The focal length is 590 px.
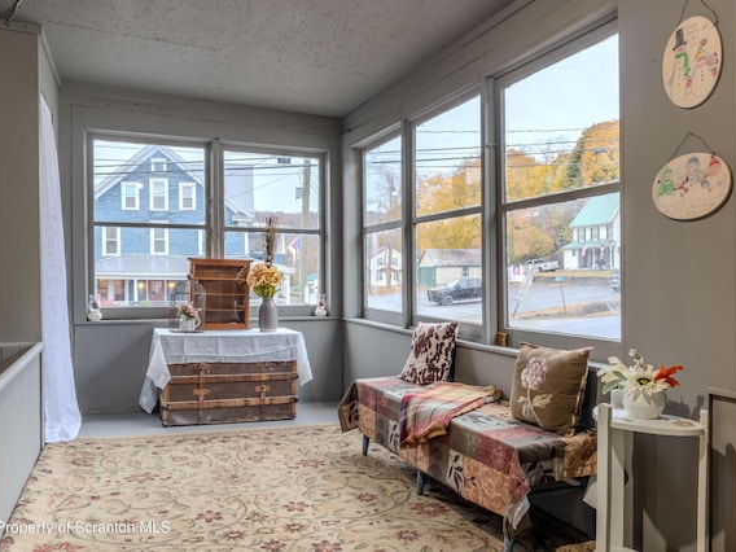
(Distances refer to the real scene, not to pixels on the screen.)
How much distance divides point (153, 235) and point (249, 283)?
3.36ft

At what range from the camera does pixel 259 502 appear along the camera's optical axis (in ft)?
10.6

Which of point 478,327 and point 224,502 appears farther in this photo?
point 478,327

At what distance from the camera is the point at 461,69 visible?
405 cm

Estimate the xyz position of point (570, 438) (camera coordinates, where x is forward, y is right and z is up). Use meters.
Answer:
(2.68, 0.92, -0.73)

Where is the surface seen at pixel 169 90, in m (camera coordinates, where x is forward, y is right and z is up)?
(5.21, -1.76, 1.65)

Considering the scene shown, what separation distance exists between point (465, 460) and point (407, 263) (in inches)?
87.7

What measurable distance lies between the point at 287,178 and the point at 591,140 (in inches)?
139

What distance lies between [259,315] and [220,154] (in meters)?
1.61

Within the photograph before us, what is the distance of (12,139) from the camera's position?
3.81 meters

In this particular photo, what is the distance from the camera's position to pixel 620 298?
2.86 m

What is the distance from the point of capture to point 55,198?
4289mm

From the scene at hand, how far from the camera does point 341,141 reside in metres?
6.04

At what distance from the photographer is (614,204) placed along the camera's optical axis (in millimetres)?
2914

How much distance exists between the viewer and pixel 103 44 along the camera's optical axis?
13.7 ft

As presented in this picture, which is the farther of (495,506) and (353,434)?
(353,434)

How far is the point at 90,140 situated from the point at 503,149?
3659mm

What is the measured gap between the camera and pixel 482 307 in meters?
3.81

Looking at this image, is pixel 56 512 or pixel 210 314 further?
pixel 210 314

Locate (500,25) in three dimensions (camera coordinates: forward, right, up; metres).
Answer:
(3.62, 0.81, 1.53)

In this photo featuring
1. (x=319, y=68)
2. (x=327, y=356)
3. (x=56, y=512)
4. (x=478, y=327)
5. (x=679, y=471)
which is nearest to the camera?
(x=679, y=471)

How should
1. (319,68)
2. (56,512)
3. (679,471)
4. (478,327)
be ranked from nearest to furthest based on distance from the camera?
(679,471)
(56,512)
(478,327)
(319,68)

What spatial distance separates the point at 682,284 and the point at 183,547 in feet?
8.04
